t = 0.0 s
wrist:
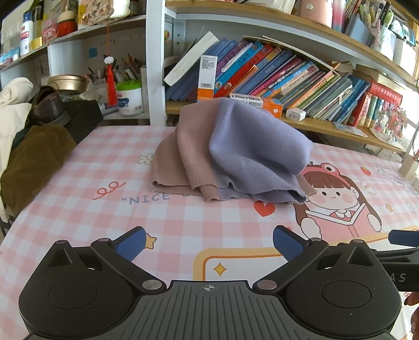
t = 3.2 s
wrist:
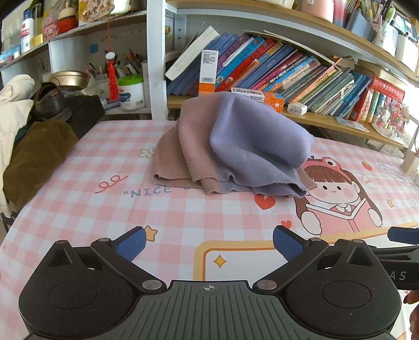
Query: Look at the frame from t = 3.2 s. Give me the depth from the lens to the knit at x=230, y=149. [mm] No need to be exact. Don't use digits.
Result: Three hundred eighteen millimetres
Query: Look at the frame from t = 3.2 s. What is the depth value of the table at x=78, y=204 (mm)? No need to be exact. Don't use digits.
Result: Two hundred fifty-eight millimetres
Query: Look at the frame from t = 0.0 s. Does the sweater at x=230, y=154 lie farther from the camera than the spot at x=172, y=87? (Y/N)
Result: N
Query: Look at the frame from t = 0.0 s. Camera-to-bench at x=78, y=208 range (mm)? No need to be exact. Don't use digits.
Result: Two hundred fifty-five millimetres
